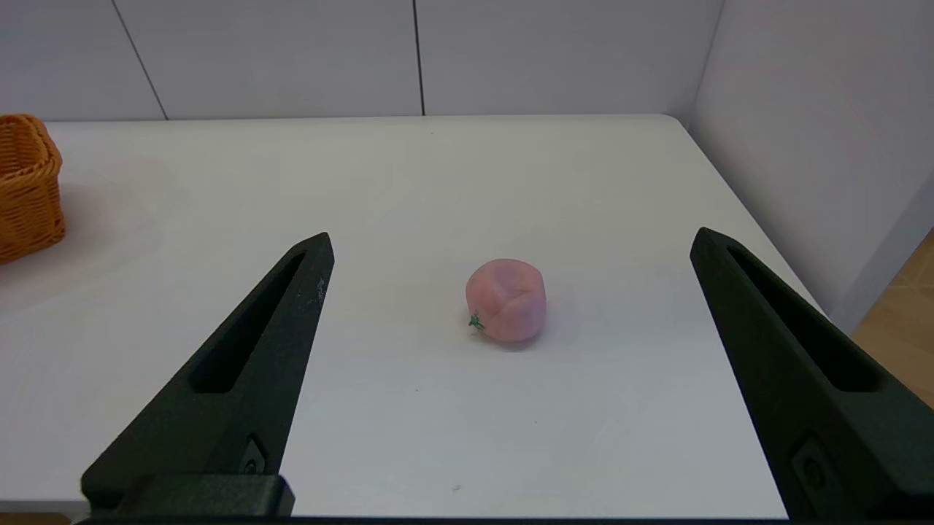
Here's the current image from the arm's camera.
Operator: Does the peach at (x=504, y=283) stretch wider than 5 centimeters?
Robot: yes
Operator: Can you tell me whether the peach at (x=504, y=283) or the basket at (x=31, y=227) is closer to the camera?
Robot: The closer one is the peach.
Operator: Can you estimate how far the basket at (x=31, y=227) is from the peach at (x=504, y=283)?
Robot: Somewhere around 51.6 centimeters.
